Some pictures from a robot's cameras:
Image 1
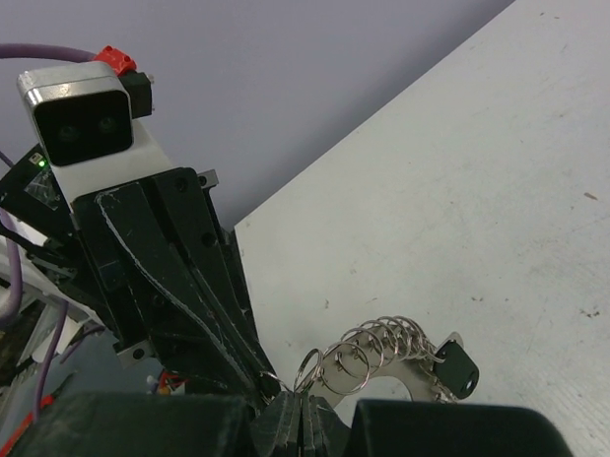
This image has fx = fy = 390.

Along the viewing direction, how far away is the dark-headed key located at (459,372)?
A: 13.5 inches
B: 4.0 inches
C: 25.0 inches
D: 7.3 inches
D
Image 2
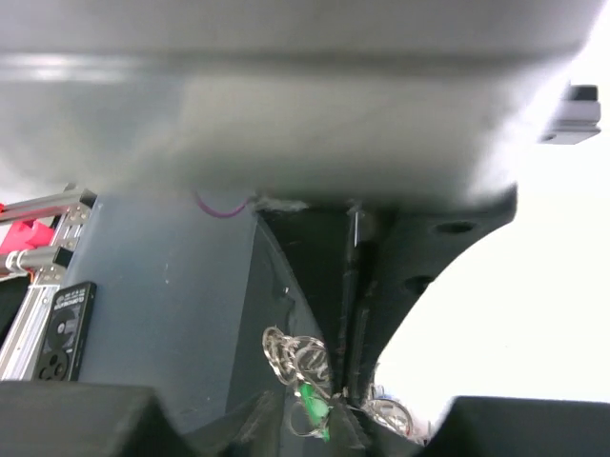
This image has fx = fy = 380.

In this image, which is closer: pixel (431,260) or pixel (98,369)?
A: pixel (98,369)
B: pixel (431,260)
B
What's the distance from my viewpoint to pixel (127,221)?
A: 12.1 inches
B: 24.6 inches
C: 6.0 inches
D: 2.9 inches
B
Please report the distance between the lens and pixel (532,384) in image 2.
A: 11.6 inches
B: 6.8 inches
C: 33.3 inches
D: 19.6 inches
A
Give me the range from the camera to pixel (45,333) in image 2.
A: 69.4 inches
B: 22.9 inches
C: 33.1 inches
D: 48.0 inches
B
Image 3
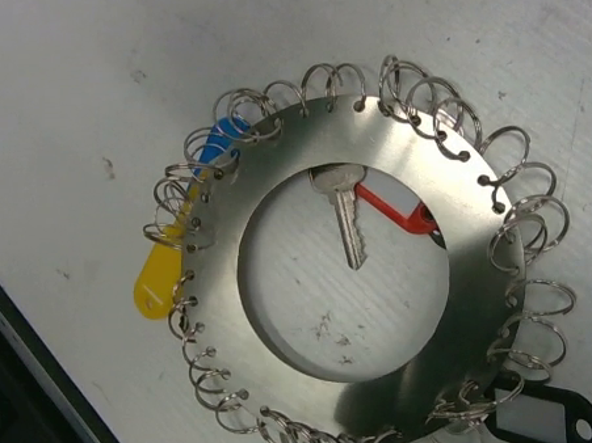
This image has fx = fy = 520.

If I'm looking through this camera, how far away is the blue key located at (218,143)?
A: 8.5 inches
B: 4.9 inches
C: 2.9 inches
A
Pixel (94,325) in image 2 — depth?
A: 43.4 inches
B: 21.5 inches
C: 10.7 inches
B
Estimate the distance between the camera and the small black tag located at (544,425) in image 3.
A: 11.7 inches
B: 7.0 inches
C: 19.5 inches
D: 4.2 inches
B
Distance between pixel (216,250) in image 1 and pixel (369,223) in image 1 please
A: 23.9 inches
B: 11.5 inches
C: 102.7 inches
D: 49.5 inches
B
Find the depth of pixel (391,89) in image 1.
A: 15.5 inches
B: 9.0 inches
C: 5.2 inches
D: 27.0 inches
D
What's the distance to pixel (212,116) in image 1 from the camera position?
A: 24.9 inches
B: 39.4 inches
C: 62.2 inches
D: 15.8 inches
A
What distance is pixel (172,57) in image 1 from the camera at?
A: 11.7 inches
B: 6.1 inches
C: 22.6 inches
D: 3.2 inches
C
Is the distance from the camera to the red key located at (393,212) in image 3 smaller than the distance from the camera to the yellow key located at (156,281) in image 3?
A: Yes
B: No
A
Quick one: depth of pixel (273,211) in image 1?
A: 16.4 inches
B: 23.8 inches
B
